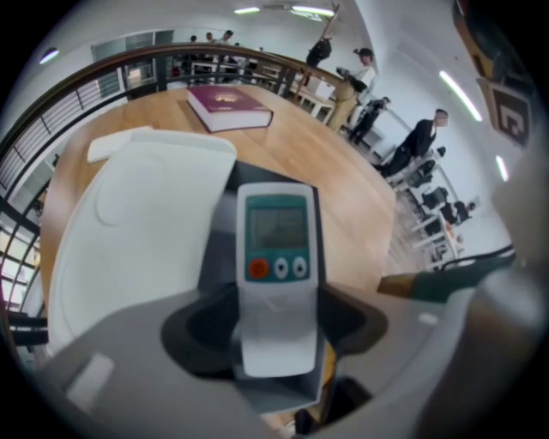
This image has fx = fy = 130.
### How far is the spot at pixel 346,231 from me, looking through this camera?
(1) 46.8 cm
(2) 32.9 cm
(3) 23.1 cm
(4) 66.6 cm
3

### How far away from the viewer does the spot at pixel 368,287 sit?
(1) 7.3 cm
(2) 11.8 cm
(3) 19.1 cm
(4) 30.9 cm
3

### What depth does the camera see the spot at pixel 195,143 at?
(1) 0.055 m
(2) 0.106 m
2

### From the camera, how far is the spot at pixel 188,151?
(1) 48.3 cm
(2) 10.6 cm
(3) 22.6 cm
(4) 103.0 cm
2

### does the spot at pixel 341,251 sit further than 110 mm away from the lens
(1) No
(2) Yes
2

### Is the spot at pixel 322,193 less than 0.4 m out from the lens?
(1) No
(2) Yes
2

